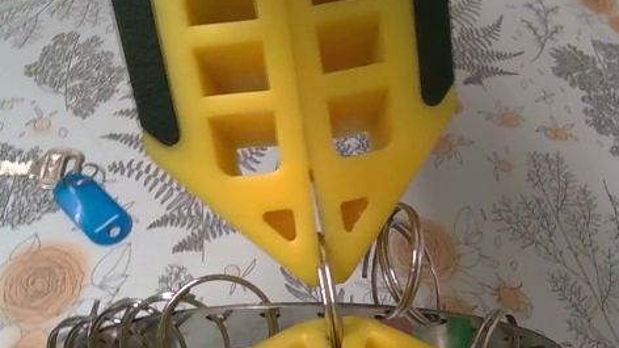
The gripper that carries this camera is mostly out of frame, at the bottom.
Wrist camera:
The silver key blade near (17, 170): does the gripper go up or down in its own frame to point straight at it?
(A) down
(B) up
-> (A)
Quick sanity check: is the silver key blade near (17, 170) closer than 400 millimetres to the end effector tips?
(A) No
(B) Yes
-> (B)
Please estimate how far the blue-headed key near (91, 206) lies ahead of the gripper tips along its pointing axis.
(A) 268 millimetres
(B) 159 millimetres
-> (B)
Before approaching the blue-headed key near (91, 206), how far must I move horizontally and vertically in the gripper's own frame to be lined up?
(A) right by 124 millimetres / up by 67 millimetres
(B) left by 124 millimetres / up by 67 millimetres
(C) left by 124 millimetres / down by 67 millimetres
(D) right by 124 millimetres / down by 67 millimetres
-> (C)
